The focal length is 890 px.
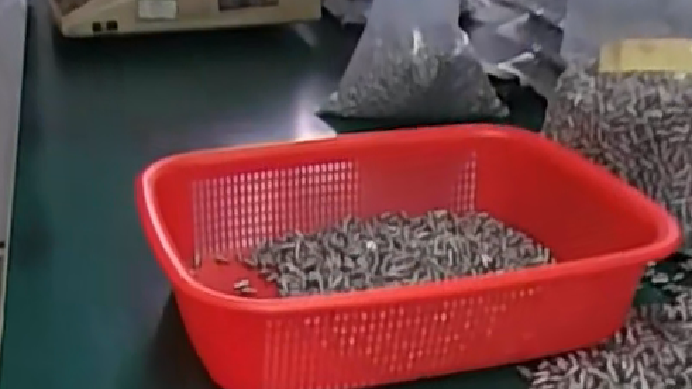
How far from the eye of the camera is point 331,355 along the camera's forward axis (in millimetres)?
451

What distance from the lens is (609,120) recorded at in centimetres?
60.6

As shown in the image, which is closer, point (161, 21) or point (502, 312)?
point (502, 312)

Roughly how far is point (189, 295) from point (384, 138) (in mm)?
258

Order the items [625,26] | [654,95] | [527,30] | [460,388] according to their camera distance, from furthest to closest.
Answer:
[527,30] > [625,26] > [654,95] > [460,388]

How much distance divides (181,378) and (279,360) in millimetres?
98

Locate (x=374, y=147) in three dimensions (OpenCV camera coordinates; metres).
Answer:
(0.019, -0.033, 0.640)

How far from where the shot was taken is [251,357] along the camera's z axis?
439mm

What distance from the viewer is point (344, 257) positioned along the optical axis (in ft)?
1.912

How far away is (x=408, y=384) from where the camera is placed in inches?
19.03

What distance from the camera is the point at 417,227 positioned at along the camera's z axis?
0.629m

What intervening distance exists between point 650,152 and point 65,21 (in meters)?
0.688

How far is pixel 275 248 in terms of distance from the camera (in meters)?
0.598

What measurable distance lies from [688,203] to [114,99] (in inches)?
28.41

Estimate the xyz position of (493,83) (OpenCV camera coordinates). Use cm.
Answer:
(14.6, -10.9, 92.6)

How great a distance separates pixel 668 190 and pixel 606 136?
5.3cm

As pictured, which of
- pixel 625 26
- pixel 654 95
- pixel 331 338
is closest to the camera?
pixel 331 338

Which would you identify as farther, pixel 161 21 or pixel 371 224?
pixel 161 21

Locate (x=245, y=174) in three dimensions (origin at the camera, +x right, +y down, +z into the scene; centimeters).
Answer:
(-6.7, -1.4, 59.4)

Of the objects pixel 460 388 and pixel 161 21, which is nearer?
pixel 460 388

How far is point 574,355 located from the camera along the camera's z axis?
50.4 cm

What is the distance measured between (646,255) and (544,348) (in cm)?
7.3

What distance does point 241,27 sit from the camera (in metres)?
1.100
